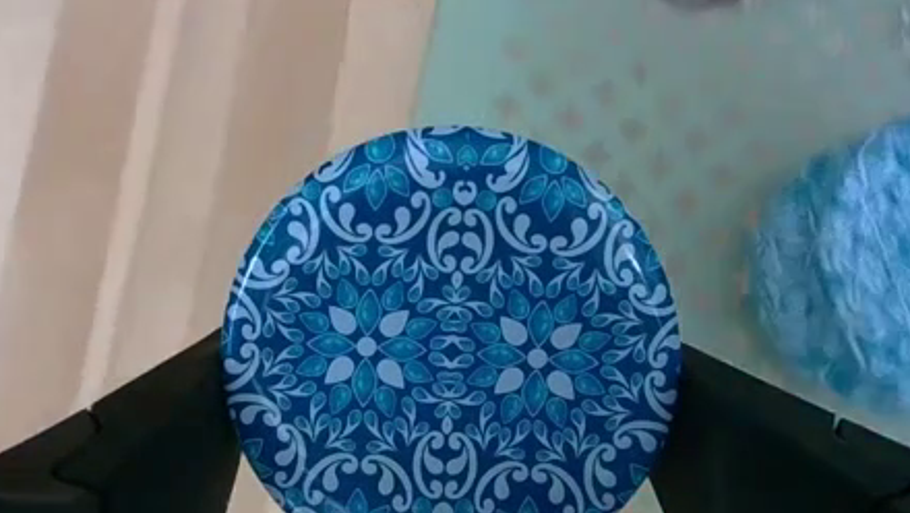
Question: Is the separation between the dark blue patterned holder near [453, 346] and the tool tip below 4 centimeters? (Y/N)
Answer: Y

